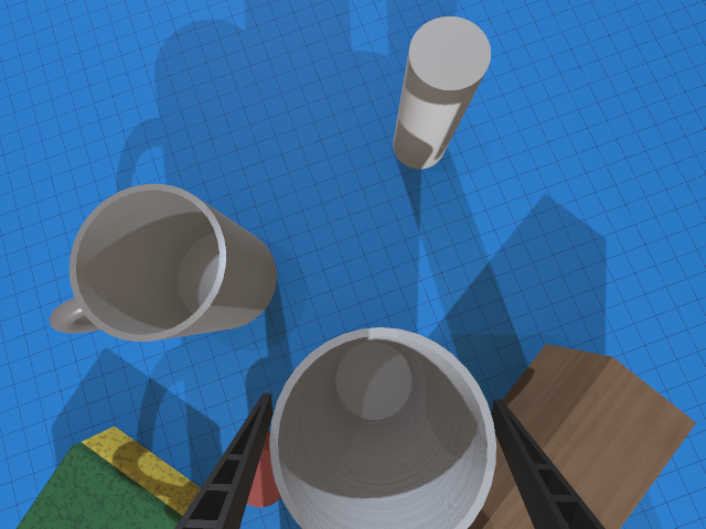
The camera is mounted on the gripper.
> camera to the cup near (382, 435) distance pls
(Unit: cm)
Roughly 19.7 centimetres.
> camera to the mug near (163, 269) distance pls
(Unit: cm)
Roughly 21.7 centimetres.
> camera to the point at (184, 202) distance pls
(Unit: cm)
Roughly 17.0 centimetres.
> camera to the point at (280, 355) distance pls
(Unit: cm)
Roughly 22.9 centimetres.
